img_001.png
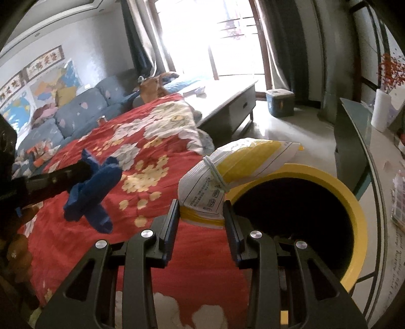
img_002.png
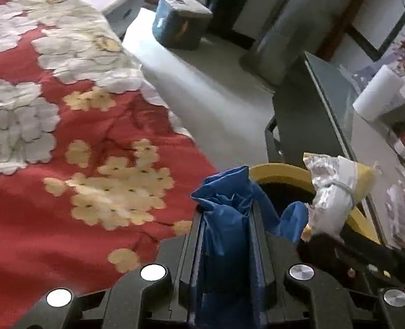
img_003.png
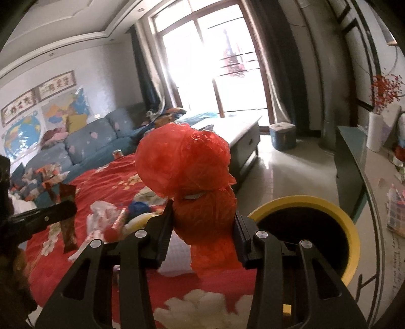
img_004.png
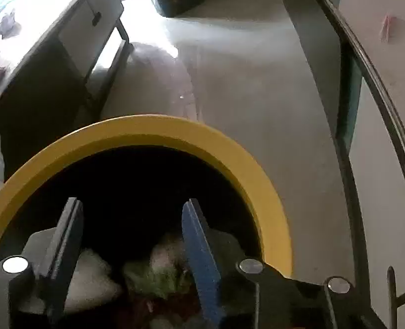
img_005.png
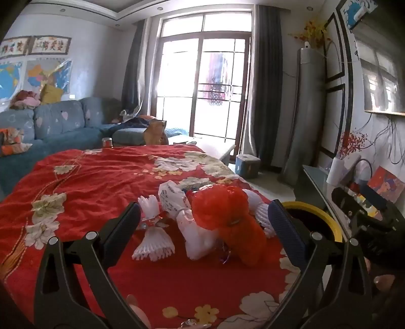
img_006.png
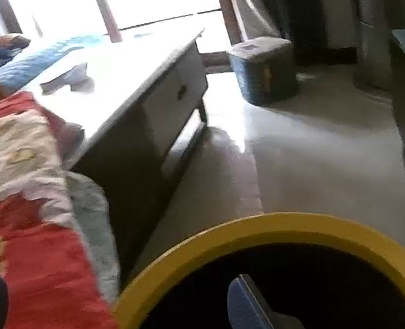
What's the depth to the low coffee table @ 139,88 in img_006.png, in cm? 101.9
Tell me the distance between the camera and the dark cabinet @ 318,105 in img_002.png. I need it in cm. 95.5
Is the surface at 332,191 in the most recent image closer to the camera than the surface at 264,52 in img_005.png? Yes
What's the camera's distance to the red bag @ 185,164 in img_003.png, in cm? 9.4
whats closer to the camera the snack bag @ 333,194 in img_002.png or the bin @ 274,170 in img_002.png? snack bag
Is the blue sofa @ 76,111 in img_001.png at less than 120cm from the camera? No
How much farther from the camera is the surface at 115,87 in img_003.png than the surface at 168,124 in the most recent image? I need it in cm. 142.8
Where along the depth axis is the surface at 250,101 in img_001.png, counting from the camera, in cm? 125.1
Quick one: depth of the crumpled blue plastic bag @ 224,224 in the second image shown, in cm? 11.5
